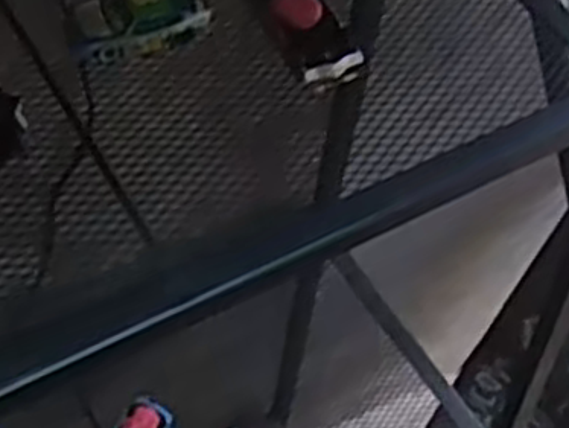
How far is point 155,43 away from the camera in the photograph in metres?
0.53

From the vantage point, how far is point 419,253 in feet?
4.45

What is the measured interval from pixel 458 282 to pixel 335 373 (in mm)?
213

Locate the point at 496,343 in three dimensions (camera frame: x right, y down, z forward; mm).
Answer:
(265, 162, 1284)

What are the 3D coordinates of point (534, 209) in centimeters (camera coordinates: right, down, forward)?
(30.0, -0.5, 124.4)

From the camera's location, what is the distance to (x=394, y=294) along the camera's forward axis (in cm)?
139.2

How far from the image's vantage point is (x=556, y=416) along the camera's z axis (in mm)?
1284

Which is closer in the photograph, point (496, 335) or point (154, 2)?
point (154, 2)

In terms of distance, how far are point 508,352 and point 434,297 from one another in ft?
0.50

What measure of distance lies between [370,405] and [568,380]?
29.1cm

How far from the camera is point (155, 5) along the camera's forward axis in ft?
1.72

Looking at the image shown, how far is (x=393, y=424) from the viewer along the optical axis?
1434 mm

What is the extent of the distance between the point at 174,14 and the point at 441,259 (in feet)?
2.88

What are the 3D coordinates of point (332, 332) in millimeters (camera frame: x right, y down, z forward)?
(66, 162, 1400)

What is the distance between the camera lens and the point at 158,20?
1.719ft

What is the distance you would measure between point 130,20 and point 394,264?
2.957ft

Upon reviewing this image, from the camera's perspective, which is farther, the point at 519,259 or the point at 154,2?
the point at 519,259

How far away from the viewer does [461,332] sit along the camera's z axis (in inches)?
54.50

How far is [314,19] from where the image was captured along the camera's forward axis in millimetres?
530

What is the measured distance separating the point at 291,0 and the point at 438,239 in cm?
84.0
